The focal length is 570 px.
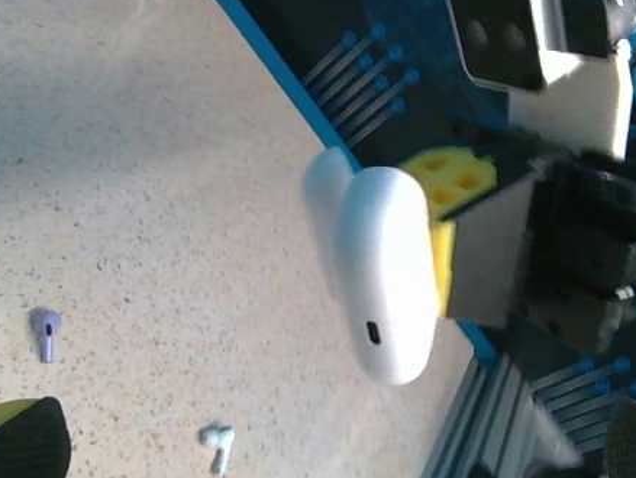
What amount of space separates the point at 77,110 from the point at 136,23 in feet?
0.551

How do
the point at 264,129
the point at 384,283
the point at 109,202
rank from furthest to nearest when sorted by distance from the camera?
the point at 264,129 → the point at 109,202 → the point at 384,283

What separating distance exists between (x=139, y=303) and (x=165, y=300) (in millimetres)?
23

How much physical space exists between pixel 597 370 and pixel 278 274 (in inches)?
18.35

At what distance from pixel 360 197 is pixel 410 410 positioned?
0.488 meters

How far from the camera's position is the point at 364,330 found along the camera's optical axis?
144 mm

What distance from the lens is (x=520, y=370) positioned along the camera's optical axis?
78.3 centimetres

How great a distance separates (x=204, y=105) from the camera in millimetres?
602

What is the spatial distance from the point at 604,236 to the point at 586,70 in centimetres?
5.8

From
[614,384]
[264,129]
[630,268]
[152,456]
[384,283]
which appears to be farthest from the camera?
[614,384]

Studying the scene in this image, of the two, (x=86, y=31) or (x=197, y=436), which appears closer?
(x=197, y=436)

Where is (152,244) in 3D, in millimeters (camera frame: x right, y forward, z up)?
(-134, 460, -4)

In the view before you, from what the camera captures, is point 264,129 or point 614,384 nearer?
point 264,129

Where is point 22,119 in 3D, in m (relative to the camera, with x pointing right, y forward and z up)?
(-0.227, 0.433, 0.092)

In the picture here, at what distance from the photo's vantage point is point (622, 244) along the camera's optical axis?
0.183 meters

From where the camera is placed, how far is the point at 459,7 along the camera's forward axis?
0.199 meters

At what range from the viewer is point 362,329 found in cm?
14.4

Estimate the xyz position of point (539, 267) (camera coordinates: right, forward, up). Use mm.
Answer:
(83, 209, -10)

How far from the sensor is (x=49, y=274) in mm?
386

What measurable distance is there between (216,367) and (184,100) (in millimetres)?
287

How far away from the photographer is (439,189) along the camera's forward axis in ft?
0.634

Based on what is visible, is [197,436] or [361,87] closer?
[197,436]

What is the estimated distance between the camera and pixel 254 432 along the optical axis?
43.6 centimetres
